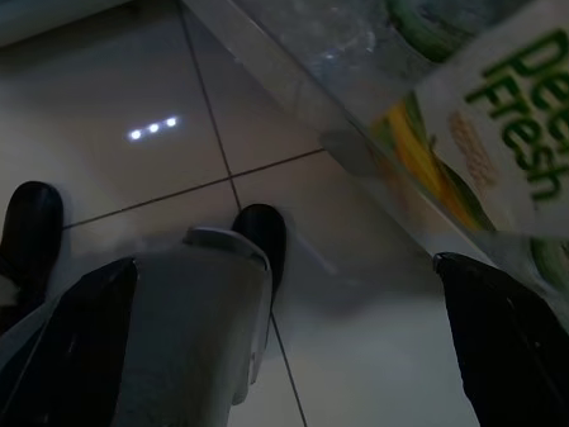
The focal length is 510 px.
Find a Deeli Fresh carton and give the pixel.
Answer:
[522,126]

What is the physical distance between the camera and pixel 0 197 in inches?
25.92

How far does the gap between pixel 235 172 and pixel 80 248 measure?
0.745 feet

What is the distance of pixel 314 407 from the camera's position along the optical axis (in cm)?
65.8

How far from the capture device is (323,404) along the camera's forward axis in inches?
25.92

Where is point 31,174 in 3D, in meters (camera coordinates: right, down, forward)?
(-0.339, -0.052, 0.660)

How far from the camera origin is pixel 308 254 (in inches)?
26.09

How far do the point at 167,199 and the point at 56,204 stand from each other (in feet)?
0.470

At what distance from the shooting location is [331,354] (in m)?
0.660

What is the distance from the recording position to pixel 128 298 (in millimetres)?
111

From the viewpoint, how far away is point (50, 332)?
3.17 inches

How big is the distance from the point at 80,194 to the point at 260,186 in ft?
0.783

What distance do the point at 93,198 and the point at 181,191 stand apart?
4.68 inches

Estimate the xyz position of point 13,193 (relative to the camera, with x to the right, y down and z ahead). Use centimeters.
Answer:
(-35.0, -2.6, 63.7)

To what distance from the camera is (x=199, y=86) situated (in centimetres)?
66.6
